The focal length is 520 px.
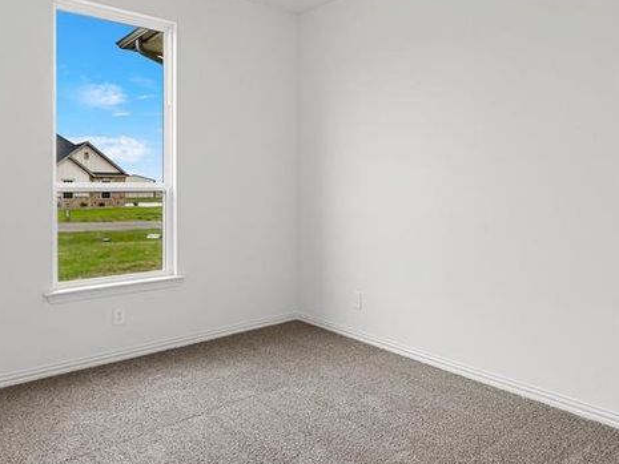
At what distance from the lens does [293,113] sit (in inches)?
175

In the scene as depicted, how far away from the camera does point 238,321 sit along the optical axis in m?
4.25

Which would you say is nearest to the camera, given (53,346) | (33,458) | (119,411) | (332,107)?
(33,458)

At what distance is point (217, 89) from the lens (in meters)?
3.97

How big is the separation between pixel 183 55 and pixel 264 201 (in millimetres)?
1288

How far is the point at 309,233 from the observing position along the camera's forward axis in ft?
14.5

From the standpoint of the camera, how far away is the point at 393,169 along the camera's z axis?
11.9 feet

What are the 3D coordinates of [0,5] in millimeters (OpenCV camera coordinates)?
(-1764, -1311, 3056)

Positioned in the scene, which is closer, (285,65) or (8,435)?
(8,435)

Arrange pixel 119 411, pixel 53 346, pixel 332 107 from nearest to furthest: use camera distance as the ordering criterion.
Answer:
1. pixel 119 411
2. pixel 53 346
3. pixel 332 107

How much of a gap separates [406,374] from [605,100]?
1936 mm

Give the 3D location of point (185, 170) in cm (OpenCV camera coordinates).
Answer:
(-89, -46, 387)

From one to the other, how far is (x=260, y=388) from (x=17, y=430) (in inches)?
46.6

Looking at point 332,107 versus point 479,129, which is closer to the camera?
point 479,129

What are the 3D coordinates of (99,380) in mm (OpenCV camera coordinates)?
(-1240, 875, 3313)

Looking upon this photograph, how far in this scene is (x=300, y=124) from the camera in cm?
445

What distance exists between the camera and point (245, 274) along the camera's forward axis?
4257 mm

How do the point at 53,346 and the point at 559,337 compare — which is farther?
the point at 53,346

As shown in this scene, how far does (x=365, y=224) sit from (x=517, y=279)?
130cm

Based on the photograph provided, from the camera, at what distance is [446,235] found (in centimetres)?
327

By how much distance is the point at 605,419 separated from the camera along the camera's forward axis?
2.52 m

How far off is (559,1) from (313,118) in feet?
7.12

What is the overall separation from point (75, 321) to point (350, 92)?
8.07ft
